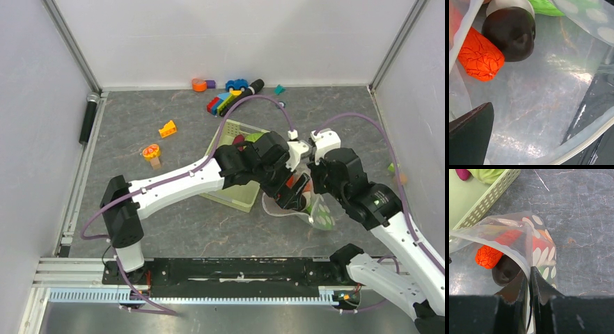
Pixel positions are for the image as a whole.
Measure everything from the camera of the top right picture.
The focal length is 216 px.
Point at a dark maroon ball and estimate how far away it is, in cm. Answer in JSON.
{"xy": [510, 33], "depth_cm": 23.7}
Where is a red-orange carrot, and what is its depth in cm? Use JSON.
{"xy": [478, 56], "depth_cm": 21.1}
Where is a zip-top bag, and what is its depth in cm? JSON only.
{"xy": [543, 93], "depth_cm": 33.9}
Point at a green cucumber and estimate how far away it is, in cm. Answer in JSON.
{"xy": [536, 1], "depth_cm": 28.2}
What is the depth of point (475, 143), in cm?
11.2
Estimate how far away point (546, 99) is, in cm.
34.2
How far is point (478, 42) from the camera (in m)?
0.21
